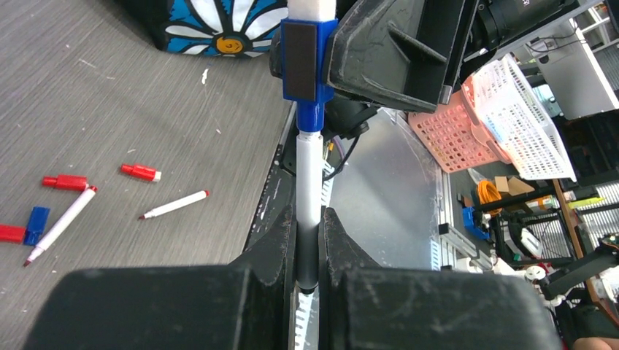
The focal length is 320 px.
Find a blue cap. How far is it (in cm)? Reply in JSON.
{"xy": [39, 214], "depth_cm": 27.8}
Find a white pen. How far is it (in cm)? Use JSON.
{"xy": [78, 205], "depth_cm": 30.3}
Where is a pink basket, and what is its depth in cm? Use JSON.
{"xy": [454, 135], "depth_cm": 84.9}
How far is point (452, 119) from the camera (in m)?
0.817
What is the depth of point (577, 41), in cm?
79.0
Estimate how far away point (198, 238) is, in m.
0.381
